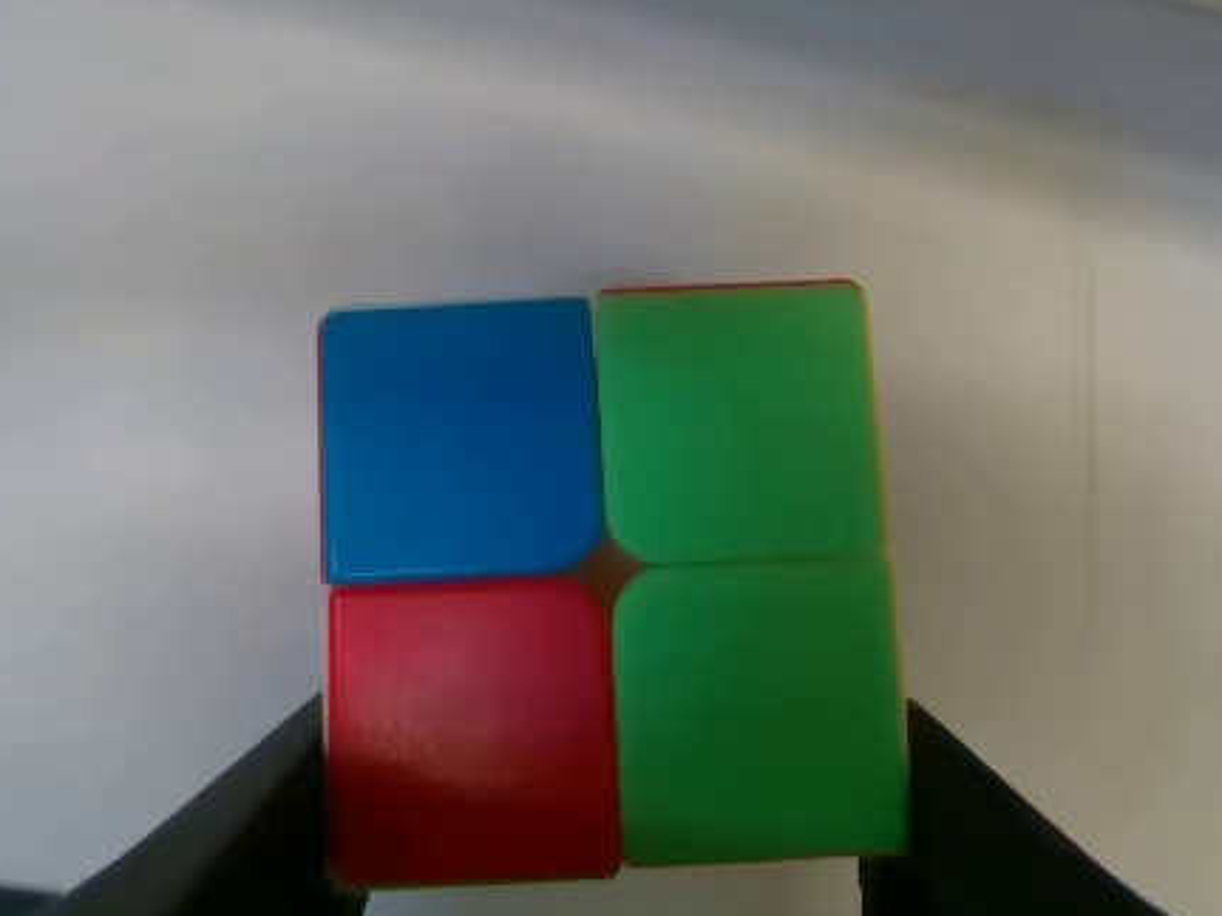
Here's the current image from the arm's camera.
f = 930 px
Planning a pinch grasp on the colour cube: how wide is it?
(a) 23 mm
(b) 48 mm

b

